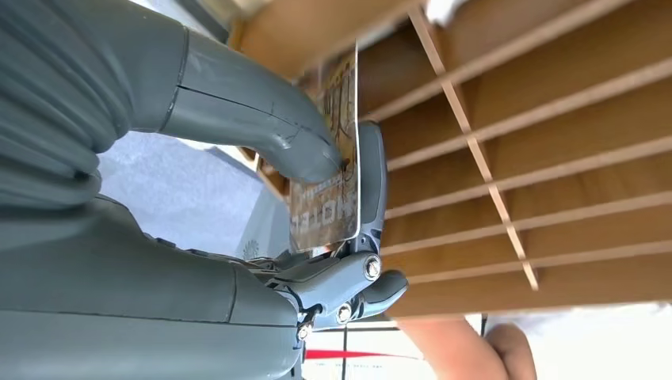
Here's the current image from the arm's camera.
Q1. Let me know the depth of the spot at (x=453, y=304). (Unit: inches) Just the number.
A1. 8.5

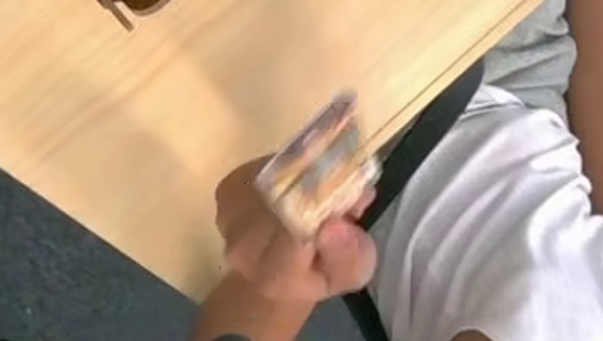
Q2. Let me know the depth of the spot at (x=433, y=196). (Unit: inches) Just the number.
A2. 30.9

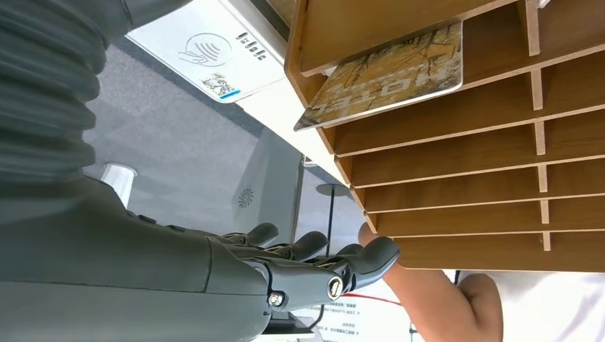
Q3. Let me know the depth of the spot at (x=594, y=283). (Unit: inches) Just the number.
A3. 20.1

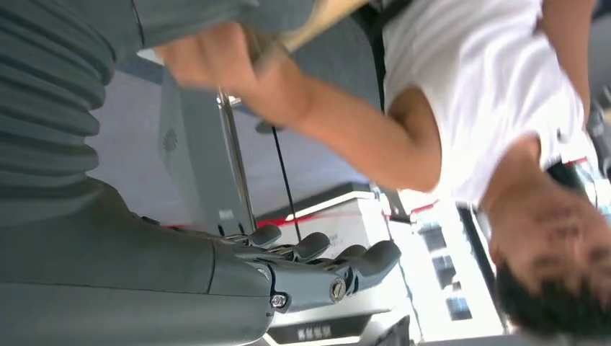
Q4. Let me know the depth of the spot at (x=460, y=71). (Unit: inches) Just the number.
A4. 21.1

